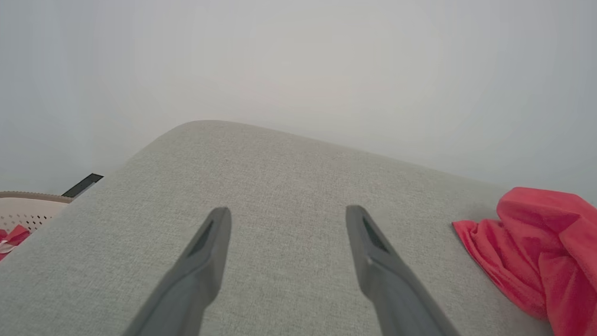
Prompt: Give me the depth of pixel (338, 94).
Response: 57.3 cm from the camera.

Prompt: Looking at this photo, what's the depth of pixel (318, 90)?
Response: 57.3 cm or so.

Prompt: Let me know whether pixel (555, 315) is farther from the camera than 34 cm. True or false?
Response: false

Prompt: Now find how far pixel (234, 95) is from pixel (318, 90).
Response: I'd say 17.6 cm.

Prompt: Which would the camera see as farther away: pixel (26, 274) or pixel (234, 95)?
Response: Farther: pixel (234, 95)

